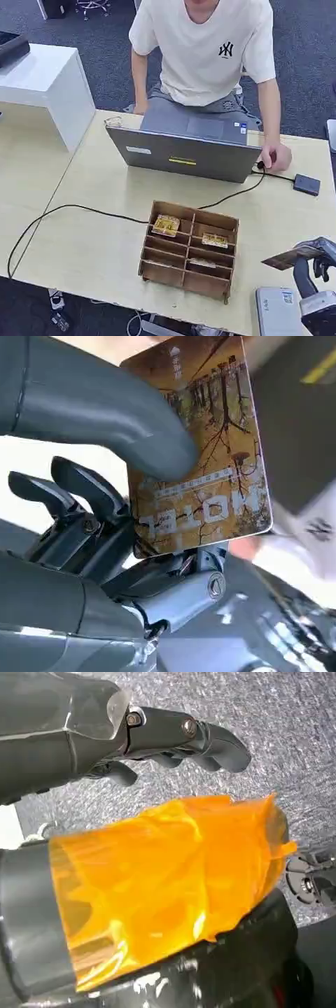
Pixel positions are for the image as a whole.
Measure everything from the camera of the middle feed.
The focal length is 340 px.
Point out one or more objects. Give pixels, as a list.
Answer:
- card (203, 445)

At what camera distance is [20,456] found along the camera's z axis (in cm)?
41.6

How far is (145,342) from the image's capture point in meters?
0.407

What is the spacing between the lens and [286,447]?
0.398 metres

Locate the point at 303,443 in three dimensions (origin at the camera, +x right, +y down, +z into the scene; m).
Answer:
(0.156, -0.070, 0.386)

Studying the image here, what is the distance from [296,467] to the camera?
1.221 feet

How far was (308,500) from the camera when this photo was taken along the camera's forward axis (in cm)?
33.9

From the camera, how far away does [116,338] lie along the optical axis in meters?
0.383

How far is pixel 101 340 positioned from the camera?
0.375m

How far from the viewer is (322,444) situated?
0.368 metres
